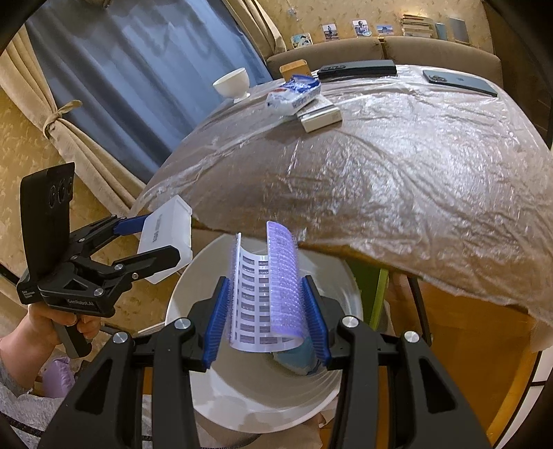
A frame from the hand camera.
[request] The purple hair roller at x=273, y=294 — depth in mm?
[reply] Roughly 97 millimetres.
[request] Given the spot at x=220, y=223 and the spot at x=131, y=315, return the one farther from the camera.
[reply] The spot at x=131, y=315.
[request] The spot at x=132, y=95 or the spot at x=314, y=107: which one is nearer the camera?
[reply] The spot at x=314, y=107.
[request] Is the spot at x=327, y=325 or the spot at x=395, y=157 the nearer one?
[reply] The spot at x=327, y=325.
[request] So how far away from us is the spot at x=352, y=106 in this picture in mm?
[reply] Roughly 236 millimetres.
